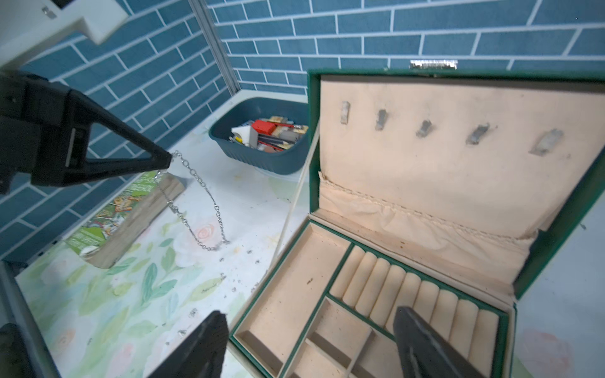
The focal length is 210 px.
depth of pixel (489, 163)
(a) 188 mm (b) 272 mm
(a) 188 mm
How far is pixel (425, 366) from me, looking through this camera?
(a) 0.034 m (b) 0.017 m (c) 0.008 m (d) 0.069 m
(d) 0.069 m
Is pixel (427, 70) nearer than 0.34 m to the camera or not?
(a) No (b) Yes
(b) Yes
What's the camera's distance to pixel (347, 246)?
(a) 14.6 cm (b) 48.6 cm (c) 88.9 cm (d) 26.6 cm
(d) 26.6 cm
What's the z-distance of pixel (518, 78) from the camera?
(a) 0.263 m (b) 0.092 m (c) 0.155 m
(c) 0.155 m
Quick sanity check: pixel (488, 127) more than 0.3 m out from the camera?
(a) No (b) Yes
(a) No
